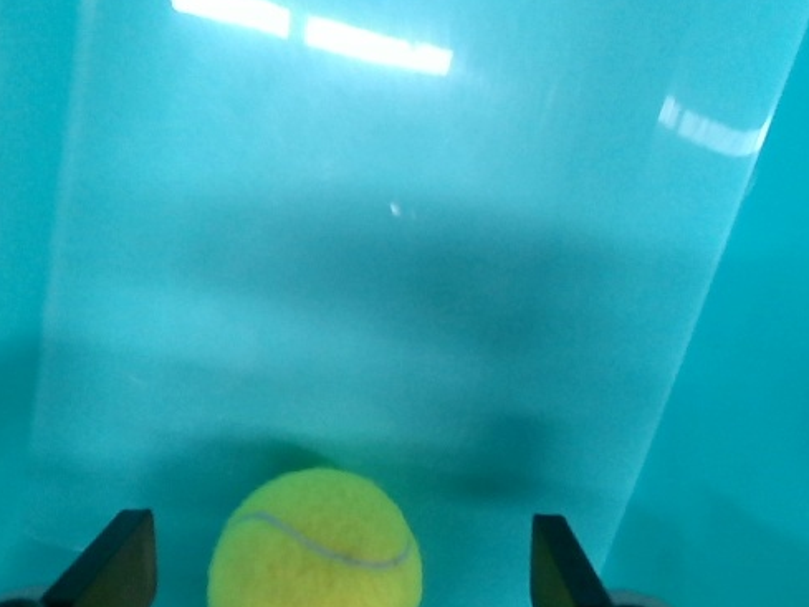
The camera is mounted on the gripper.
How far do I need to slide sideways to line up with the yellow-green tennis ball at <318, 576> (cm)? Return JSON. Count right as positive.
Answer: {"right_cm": -1.0}
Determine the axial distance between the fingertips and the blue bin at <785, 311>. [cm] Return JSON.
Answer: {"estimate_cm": 3.5}
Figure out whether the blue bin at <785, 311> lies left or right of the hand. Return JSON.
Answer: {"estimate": "right"}
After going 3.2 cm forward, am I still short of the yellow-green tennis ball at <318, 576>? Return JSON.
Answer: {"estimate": false}
